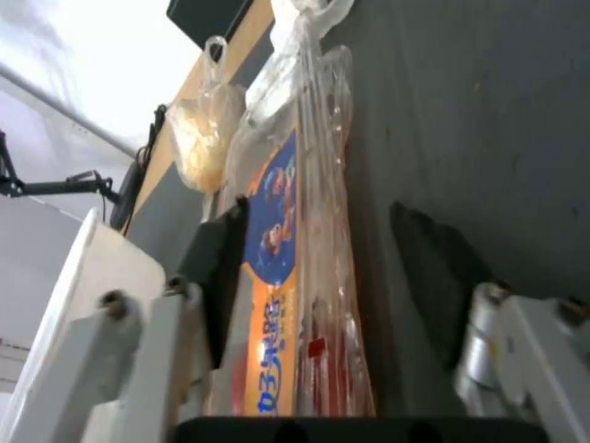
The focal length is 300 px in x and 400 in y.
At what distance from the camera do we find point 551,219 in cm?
9.9

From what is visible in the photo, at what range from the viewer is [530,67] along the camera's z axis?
119mm

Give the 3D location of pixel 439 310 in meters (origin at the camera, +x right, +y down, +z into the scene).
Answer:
(0.044, 0.021, 0.092)

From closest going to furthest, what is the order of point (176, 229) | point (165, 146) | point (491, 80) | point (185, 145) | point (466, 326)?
point (466, 326)
point (491, 80)
point (185, 145)
point (176, 229)
point (165, 146)

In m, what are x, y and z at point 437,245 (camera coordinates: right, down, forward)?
(0.045, 0.006, 0.094)

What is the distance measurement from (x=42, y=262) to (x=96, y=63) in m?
0.563

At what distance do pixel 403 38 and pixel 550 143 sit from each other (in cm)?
9.8

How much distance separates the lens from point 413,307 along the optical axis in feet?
0.404

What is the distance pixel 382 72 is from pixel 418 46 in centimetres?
2.3

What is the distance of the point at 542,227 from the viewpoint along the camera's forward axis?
100 millimetres

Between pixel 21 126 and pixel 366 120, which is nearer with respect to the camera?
pixel 366 120

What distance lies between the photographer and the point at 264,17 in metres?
0.405

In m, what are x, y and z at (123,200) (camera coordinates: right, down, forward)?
(-0.429, -0.036, 0.739)

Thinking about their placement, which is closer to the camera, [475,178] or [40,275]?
[475,178]

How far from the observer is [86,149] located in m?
0.863

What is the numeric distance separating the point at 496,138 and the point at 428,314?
65mm

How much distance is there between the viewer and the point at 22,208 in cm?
97.2

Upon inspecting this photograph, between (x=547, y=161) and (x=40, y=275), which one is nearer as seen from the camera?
(x=547, y=161)

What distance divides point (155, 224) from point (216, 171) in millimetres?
267

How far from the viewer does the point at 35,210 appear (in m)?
0.996

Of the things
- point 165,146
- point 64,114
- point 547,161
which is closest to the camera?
point 547,161

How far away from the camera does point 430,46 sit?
0.161 metres
